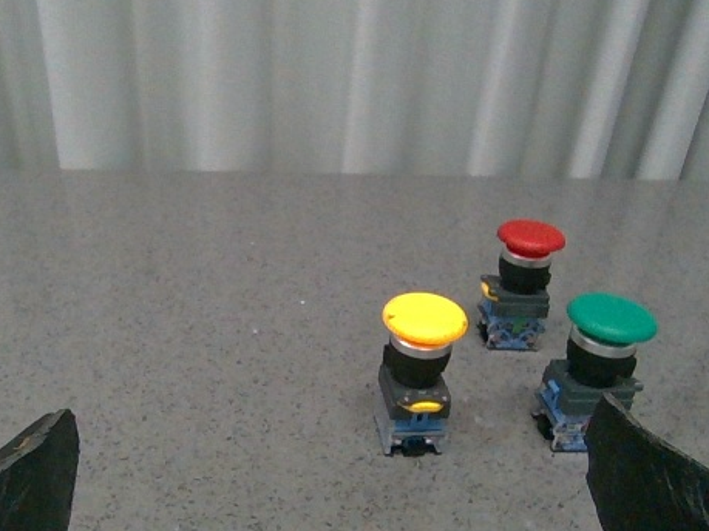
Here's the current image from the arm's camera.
Moving the center of a region of interest from the green button @ (614,320) over to the yellow button @ (425,320), is the horizontal move to the right or left? Answer: Left
A point one quarter of the way from the green button @ (614,320) toward the yellow button @ (425,320) lies on which side of the green button @ (614,320), right or left? Answer: Left
When a scanner sweeps this picture from top to bottom, does it reach the red button @ (529,238) later than the green button @ (614,320)? Answer: No
If the items were listed from top to bottom as they appear in the image, would the green button @ (614,320) come before the red button @ (529,238)? Answer: No
